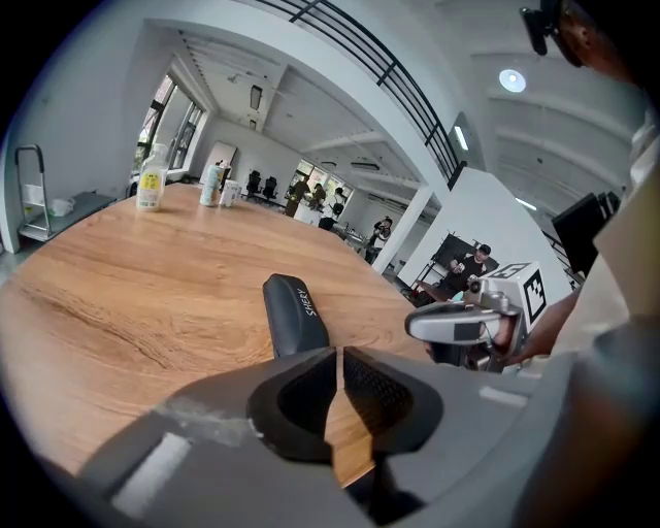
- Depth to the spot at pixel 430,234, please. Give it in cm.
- ~337.9 cm.
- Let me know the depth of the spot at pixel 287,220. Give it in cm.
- ~71.2 cm.
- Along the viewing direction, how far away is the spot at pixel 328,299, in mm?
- ~315 mm.
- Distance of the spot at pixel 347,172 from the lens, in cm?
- ~452.0 cm.
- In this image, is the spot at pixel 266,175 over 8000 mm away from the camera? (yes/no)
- No.
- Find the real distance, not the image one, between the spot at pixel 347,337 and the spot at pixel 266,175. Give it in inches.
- ~207.0 in.
